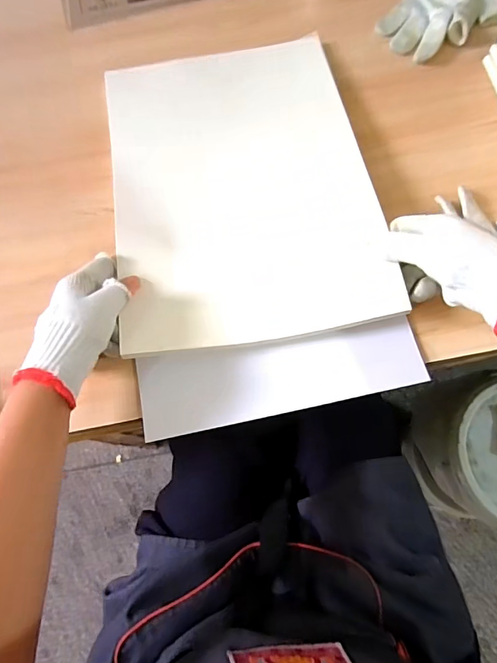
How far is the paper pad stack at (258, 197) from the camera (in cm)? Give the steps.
Edges: (116, 258), (382, 211)
Physical span ≈ 28.6 cm
Span in the image = √((382 - 116)² + (258 - 211)²) = 270 px
Focal length ≈ 430 px
Distance = focal length · physical span / span in the image = 430 · 28.6 / 270 = 45.5 cm
